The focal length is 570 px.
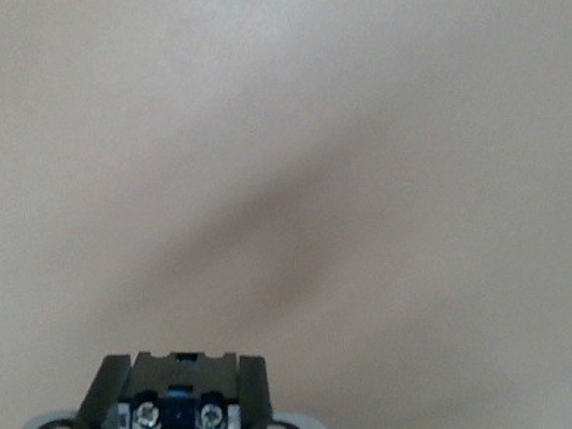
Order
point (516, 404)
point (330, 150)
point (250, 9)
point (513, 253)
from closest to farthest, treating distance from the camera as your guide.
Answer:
point (250, 9), point (330, 150), point (513, 253), point (516, 404)

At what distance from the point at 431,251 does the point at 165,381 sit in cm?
35.8

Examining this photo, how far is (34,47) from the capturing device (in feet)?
1.342

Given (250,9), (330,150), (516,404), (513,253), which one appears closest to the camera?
(250,9)

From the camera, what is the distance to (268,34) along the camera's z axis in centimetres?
41.7

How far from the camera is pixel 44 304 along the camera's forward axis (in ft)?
1.515

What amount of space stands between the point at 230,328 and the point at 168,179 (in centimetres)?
13.5

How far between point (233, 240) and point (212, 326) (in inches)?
3.05

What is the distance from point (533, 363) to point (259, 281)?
0.236 m

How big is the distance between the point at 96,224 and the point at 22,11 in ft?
0.568

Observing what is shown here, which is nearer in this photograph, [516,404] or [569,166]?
[569,166]

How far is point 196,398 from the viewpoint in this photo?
132 millimetres

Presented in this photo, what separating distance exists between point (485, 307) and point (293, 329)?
0.156 m

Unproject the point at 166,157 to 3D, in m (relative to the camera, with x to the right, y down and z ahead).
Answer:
(-0.093, -0.044, 0.437)

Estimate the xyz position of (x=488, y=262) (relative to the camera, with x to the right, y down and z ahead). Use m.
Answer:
(0.159, 0.037, 0.472)

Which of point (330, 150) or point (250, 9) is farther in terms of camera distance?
point (330, 150)

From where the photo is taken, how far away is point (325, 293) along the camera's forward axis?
472 millimetres

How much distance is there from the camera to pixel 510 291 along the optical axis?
48.0 centimetres

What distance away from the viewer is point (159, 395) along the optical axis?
0.432 feet

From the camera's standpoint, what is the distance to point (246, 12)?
41.2cm

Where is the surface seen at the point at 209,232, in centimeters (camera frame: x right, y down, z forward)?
(-6.2, 1.4, 45.4)

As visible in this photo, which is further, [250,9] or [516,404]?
[516,404]

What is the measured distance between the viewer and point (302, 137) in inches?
17.26
